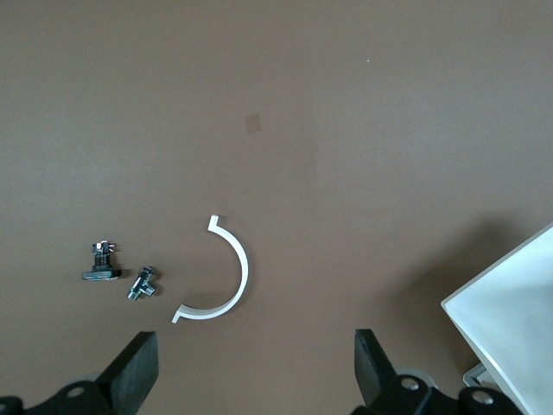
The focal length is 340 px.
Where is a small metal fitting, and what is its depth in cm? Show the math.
Location: (143, 283)
Endpoints: (135, 281), (154, 291)
Size in pixels = √((154 − 135)² + (291 − 281)²) = 21 px
Actual size ≈ 3.6 cm
Depth = focal length × actual size / size in pixels = 340 × 3.6 / 21 = 58.3 cm
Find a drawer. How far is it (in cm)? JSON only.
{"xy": [514, 303], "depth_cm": 42.5}
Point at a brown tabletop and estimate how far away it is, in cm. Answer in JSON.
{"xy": [346, 130], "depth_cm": 55.1}
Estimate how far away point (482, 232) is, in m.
0.561
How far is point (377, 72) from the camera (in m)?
0.543
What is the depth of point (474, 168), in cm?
55.3
